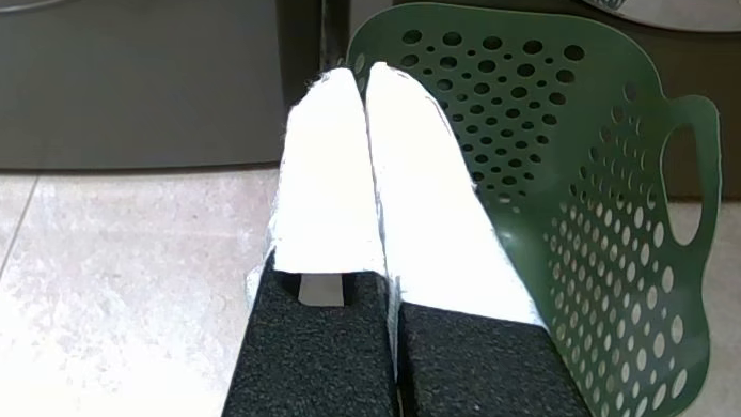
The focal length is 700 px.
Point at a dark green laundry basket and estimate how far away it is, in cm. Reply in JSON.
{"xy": [542, 80], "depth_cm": 70.6}
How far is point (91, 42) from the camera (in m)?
0.748
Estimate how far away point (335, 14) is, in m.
0.757
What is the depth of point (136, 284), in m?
0.825
